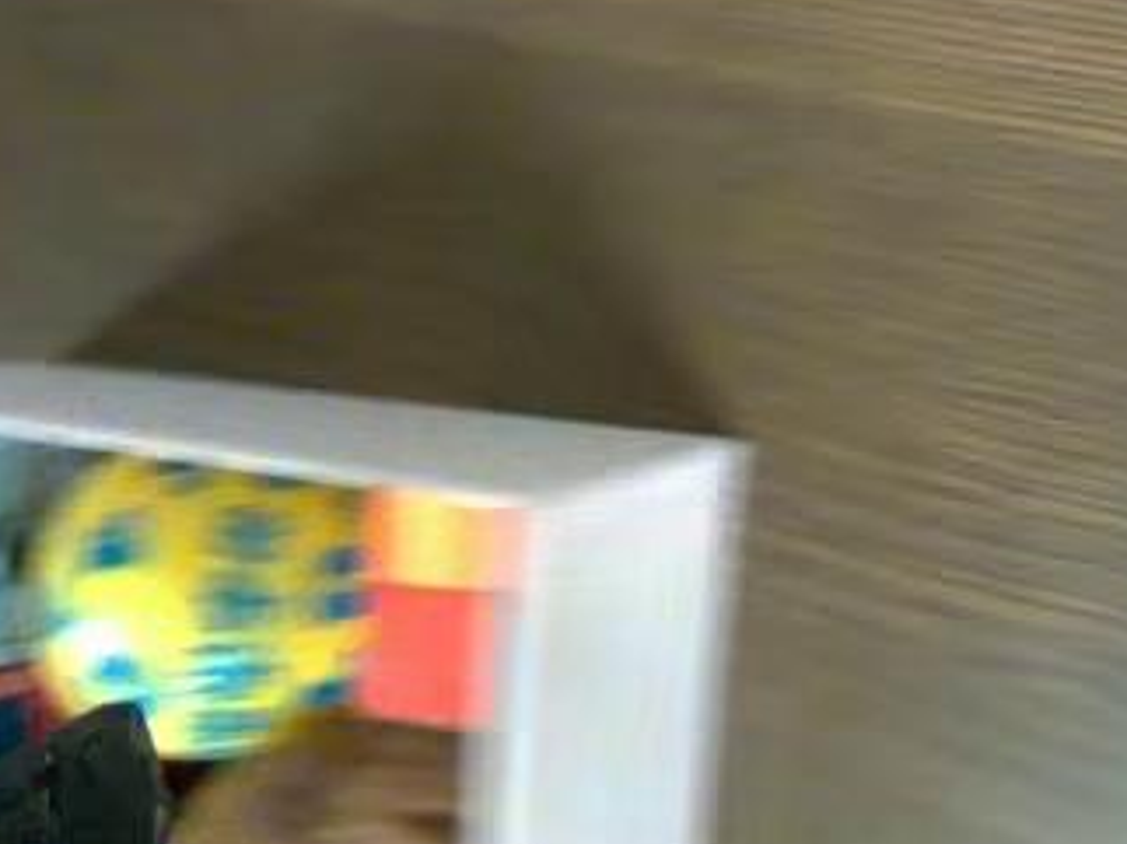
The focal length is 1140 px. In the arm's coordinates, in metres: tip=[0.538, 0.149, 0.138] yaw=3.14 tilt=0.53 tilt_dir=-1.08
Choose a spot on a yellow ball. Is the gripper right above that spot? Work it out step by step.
Yellow ball: at (201, 579)
Spot straight below the gripper: (895, 545)
Gap right in the picture ≈ -0.108 m
Gap up in the picture ≈ -0.001 m
Picture right, in the arm's axes = (cos(yaw), sin(yaw)) = (cos(3.14), sin(3.14)) = (-1.000, 0.002)
Picture up, in the arm's axes = (-sin(yaw), cos(yaw)) = (-0.002, -1.000)
Move = gap right × picture right + gap up × picture up = -0.108 × (-1.000, 0.002) + (-0.001) × (-0.002, -1.000) = (0.108, 0.001) m
Target = tip + move = (0.538, 0.149) + (0.108, 0.001) = (0.646, 0.150) m
Length of the move = √(0.108² + 0.001²) = 0.108 m
Lined up (within 0.02 m)? 0.108 ≥ 0.02, so no
